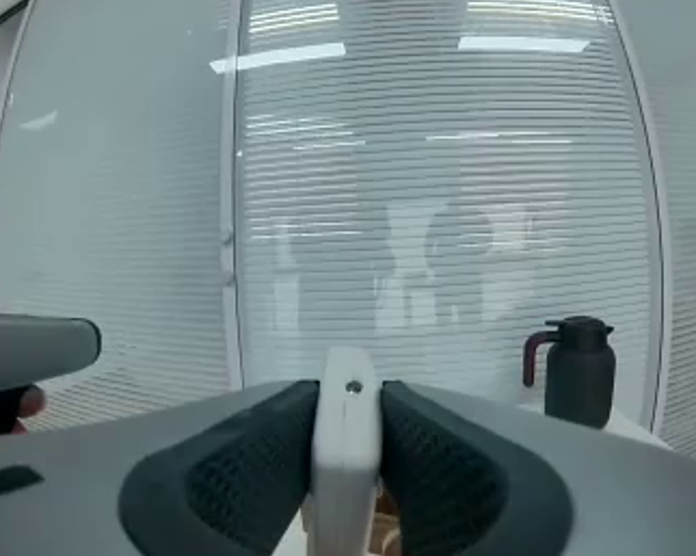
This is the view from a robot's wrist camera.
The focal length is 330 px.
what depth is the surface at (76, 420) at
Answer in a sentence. From the lens, the surface at (76, 420) is about 88.6 cm away.
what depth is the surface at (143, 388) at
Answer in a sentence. From the lens, the surface at (143, 388) is about 83.5 cm away.
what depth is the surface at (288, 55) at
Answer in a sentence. From the lens, the surface at (288, 55) is about 71.7 cm away.
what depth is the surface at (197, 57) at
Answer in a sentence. From the lens, the surface at (197, 57) is about 74.0 cm away.
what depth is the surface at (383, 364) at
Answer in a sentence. From the lens, the surface at (383, 364) is about 76.1 cm away.
